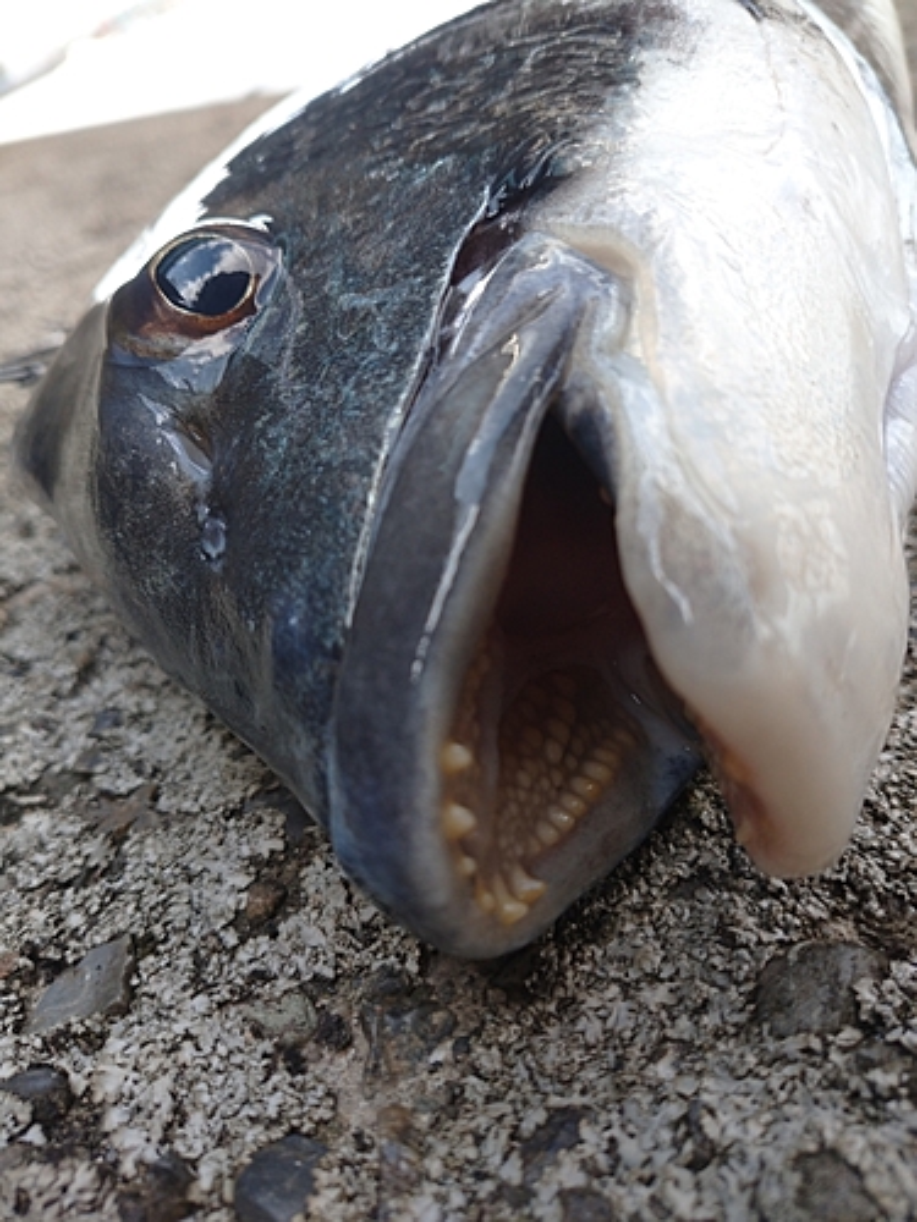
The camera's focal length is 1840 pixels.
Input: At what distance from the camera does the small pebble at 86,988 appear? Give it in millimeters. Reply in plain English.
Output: The range from the camera to the small pebble at 86,988 is 170mm.
